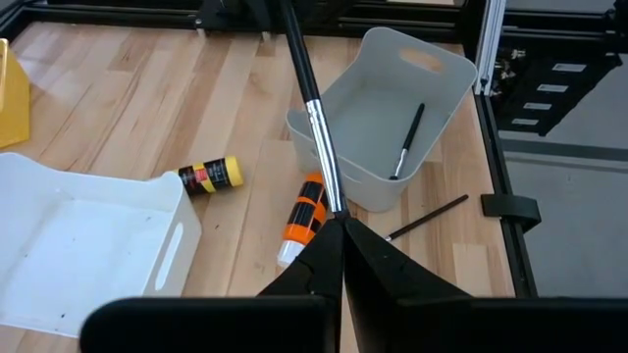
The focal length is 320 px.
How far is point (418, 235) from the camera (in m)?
0.333
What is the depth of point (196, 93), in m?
0.446
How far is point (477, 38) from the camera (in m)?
0.451
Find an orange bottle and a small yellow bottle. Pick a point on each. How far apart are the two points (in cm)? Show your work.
Orange bottle: pixel (306, 212), depth ≈ 31.2 cm
Small yellow bottle: pixel (209, 176), depth ≈ 33.8 cm
Gap across the image ≈ 11.0 cm
Depth gap = 33.8 - 31.2 = 2.6 cm
Distance = sqrt(gap across the image^2 + depth gap^2) = sqrt(11.0^2 + 2.6^2) = 11.3 cm
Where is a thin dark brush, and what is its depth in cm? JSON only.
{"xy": [314, 117], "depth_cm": 11.3}
